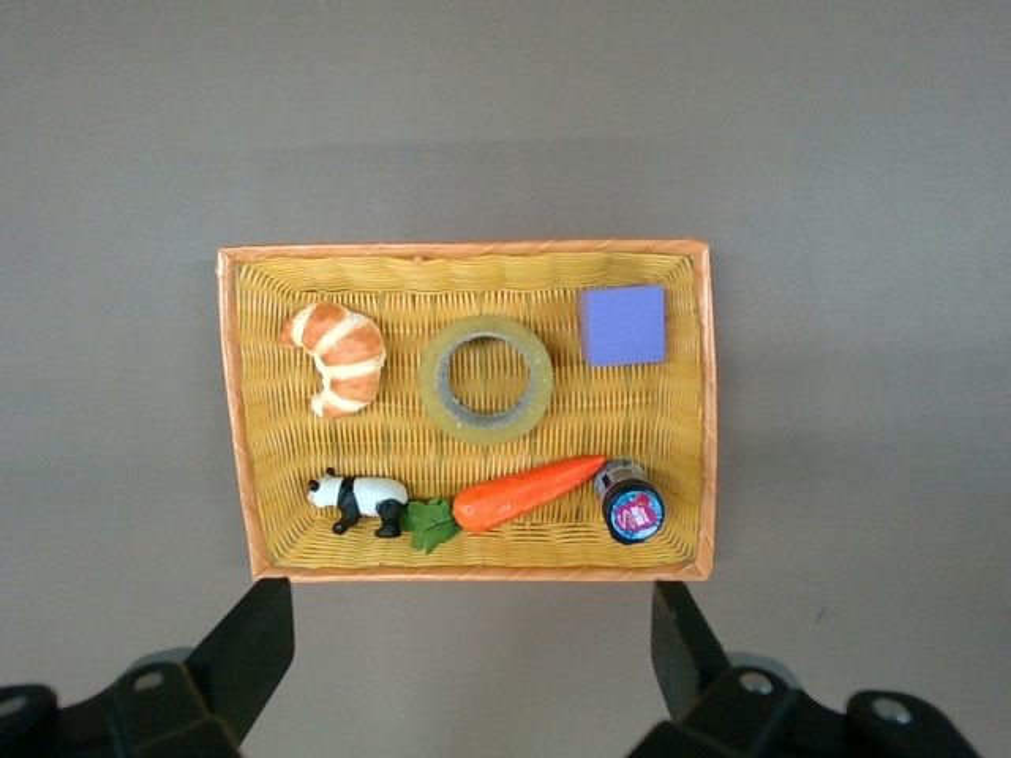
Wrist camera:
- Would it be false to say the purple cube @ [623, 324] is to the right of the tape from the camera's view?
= no
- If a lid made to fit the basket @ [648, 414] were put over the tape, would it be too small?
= no
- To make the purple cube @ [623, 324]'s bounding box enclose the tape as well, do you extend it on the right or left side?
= left
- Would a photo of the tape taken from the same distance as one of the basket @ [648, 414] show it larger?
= no
